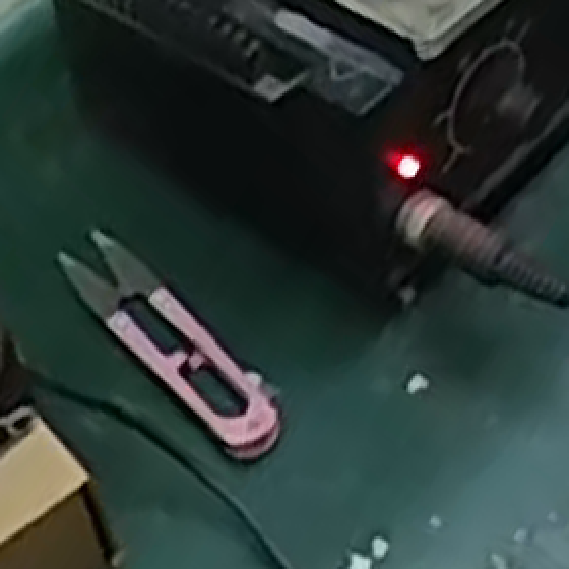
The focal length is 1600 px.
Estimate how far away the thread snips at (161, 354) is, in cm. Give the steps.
Opposite edges: (60, 252), (261, 459)
Physical size ~ 9.2 cm
Apparent size = sqrt((261 - 60)**2 + (459 - 252)**2) = 289 px
Distance = focal length * physical size / apparent size = 1600 * 9.2 / 289 = 50.9 cm
